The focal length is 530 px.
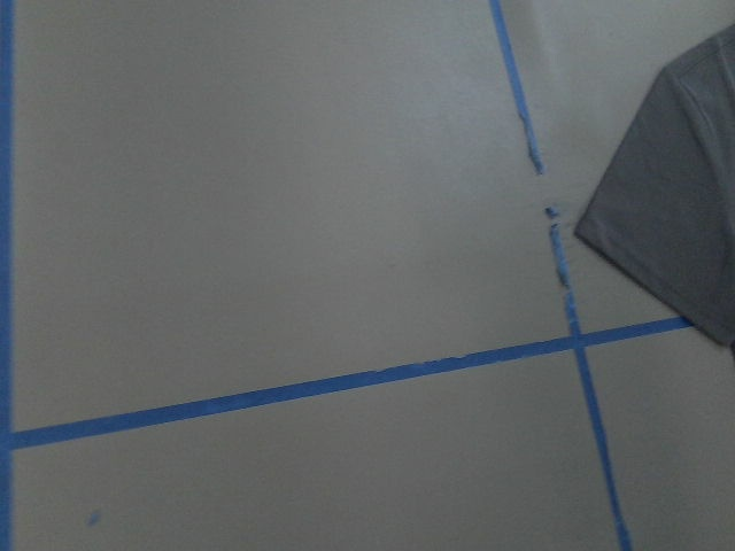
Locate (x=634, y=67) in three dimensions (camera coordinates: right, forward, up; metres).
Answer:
(0.260, 0.520, 0.207)

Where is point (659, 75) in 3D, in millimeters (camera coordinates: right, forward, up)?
(288, 526, 201)

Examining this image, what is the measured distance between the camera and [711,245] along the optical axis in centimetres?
48.8

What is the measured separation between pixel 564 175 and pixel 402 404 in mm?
248

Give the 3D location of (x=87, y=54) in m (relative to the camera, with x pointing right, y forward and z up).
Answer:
(-0.203, 0.386, 0.163)

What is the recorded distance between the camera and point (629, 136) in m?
0.50

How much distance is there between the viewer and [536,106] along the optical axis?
1.569 ft

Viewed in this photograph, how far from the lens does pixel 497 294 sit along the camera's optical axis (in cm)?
42.2

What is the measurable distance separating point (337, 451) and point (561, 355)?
0.19m

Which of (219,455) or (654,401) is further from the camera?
(654,401)

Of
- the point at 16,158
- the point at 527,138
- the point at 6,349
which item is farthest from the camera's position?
the point at 527,138

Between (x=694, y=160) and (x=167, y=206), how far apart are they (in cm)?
47.6

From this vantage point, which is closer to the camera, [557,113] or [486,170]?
[486,170]

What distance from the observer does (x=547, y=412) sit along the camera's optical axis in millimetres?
408

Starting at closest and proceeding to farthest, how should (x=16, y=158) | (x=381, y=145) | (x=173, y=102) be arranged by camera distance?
(x=16, y=158)
(x=173, y=102)
(x=381, y=145)

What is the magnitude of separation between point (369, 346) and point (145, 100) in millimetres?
242

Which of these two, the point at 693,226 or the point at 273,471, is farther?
the point at 693,226

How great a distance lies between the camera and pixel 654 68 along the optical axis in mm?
526

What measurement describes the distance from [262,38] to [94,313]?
24.6 centimetres

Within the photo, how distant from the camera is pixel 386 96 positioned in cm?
44.0

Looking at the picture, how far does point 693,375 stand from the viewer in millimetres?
449

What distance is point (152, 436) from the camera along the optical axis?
1.107 ft

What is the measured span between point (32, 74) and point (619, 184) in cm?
47.7
